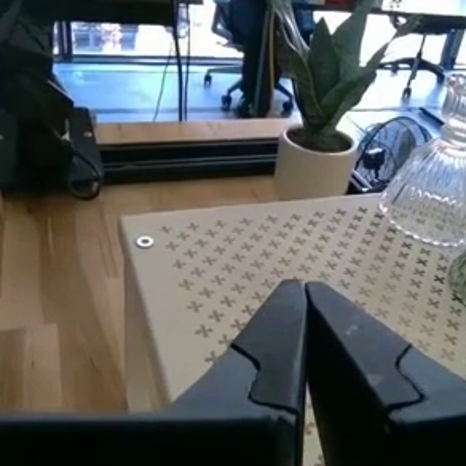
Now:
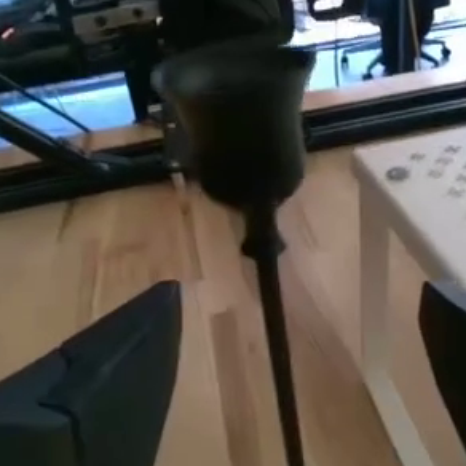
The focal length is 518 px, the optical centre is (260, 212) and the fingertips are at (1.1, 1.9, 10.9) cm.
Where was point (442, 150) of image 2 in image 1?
[187, 226]
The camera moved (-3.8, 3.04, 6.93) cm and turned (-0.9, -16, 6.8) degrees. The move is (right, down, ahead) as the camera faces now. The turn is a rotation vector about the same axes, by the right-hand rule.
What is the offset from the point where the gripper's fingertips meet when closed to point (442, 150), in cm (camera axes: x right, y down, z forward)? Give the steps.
In image 1: (187, 226)
Lens distortion: small
Corrected for the turn = (187, 226) rotated by (0.9, 16, -6.8) degrees = (334, 218)
Shift in x = 334 − 442 = -108 px
Pixels from centre = 334 − 260 = 74 px
Depth = (focal length × move right − pixels from centre × move ahead) / shift = (518 × (-3.8) − 74 × 6.93) / (-108) = (-1968.4 − 512.82) / (-108) = -2481.22 / (-108) = 23.0 cm
Right of the camera = (x − centre x) × depth / focal length = (442 − 260) × 23.0 / 518 = 8.1 cm
Down from the camera = (y − centre y) × depth / focal length = (150 − 212) × 23.0 / 518 = -2.8 cm
Offset = (right, down, depth) − fingertips = (8.1, -2.8, 23.0) − (1.1, 1.9, 10.9) = (7.0, -4.7, 12.1) cm
Between the fingers? no
